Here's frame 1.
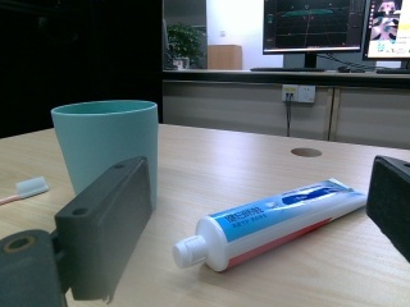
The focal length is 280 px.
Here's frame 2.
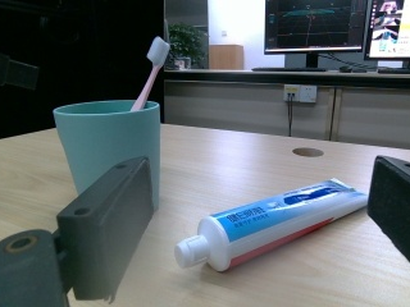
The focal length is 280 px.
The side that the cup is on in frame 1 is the left.
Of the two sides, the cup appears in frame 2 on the left.
